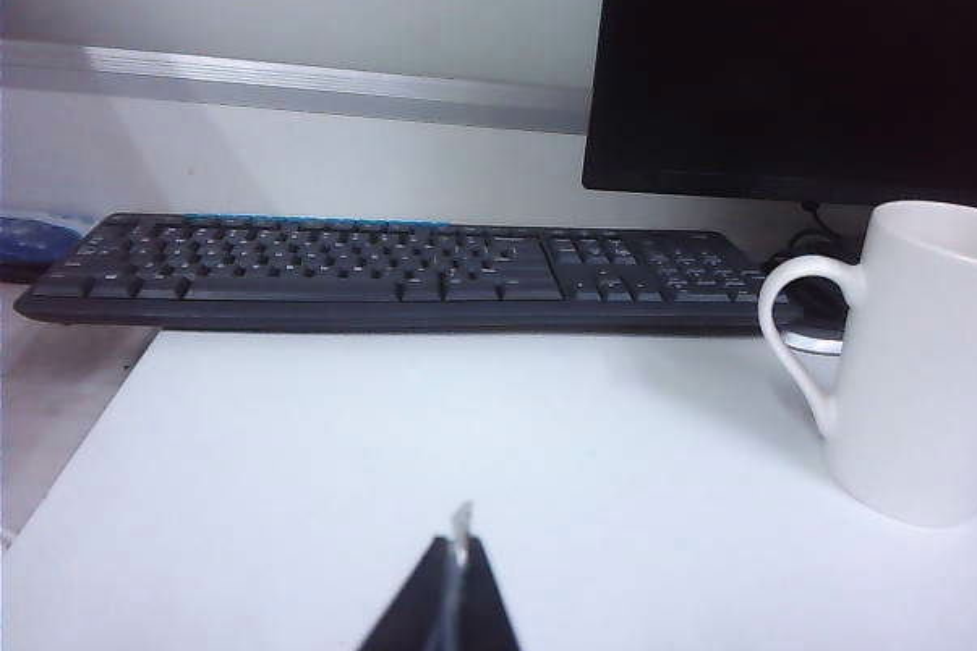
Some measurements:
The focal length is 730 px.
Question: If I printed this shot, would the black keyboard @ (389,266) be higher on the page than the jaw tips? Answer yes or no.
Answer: Yes.

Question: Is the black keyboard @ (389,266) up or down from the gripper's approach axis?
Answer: Shift down.

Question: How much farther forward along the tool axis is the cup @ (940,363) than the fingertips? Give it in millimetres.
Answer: 169 millimetres more.

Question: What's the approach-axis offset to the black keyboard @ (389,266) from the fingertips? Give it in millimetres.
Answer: 321 millimetres.

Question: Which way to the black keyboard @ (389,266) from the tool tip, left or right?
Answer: From what I can see, left.

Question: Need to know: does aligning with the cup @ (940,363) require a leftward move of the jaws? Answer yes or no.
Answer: no

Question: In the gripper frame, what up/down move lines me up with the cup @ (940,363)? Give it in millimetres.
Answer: Move 92 millimetres down.

